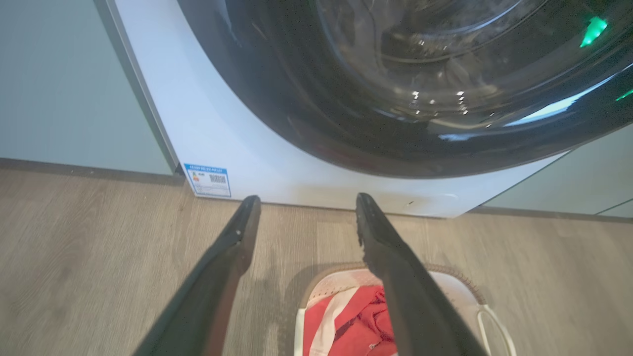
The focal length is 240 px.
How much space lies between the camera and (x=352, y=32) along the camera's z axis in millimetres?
221

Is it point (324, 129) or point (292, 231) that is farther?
point (292, 231)

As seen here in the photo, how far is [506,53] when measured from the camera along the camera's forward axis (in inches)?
9.63

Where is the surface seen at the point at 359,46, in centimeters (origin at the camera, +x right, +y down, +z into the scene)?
(4.2, -11.9, 23.0)

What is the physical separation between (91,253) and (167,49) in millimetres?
423

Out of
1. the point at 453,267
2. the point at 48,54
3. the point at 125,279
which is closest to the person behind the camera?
the point at 48,54

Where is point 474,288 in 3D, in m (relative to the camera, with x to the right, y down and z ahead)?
(0.246, 0.182, 0.366)

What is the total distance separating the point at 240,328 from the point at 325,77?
1.370 feet

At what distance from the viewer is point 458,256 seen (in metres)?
0.57

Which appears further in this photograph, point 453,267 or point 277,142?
point 453,267

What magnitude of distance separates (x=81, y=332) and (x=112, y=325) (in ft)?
0.14

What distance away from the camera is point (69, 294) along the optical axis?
37.9cm

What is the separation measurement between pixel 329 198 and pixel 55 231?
516 mm

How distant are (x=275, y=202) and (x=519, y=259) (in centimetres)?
63.8

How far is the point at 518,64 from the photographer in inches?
9.69

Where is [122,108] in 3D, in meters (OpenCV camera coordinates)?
(-0.238, -0.077, 0.291)

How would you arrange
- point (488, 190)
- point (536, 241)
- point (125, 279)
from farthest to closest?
point (536, 241) > point (488, 190) > point (125, 279)

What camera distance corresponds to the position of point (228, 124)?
30.3 centimetres

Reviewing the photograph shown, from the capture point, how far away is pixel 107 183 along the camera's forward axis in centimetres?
49.2

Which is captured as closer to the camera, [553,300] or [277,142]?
[277,142]

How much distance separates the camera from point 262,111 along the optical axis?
0.24 meters

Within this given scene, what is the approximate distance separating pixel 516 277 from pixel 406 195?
39.2 cm

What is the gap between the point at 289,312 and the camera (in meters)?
0.43
